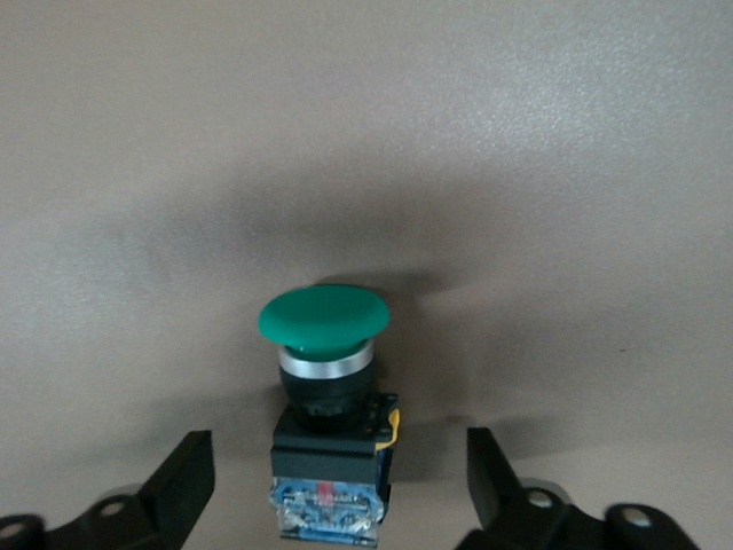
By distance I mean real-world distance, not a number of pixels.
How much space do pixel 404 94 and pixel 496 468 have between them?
111mm

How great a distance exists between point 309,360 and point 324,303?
0.020 meters

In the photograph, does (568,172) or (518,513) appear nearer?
(518,513)

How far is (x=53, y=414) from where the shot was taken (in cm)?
18.5

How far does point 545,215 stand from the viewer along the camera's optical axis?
13.5cm

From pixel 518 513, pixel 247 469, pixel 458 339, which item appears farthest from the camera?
pixel 247 469

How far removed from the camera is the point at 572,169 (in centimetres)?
13.1

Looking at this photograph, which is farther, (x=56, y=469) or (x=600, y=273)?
(x=56, y=469)

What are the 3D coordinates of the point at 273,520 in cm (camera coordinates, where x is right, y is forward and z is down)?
(-3.9, 17.9, 9.9)

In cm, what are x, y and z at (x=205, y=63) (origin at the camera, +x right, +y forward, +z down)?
(-5.3, 14.1, -6.8)

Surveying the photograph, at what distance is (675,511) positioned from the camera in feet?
0.494

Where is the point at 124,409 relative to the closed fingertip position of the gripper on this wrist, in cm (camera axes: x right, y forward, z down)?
(-8.9, 1.4, -0.6)

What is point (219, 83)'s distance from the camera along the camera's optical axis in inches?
5.58

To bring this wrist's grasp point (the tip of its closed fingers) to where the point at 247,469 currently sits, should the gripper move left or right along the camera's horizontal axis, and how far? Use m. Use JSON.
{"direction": "left", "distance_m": 0.037}

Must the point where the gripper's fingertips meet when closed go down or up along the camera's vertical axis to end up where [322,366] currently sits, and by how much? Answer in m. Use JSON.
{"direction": "up", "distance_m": 0.034}

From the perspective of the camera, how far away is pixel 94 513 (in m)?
0.102

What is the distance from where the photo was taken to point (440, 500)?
164 mm

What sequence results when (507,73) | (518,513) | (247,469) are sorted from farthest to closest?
(247,469), (507,73), (518,513)

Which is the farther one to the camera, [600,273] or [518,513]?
[600,273]

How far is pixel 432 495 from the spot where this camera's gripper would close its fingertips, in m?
0.041

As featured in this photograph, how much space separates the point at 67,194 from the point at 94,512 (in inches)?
4.44

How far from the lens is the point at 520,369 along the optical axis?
5.82 inches

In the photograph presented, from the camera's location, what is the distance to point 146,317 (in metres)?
0.167

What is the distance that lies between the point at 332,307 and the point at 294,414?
1.48 inches

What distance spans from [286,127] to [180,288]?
7.0 cm

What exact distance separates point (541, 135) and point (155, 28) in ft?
0.414

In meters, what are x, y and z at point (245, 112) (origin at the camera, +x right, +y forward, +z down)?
(-0.040, 0.143, -0.053)
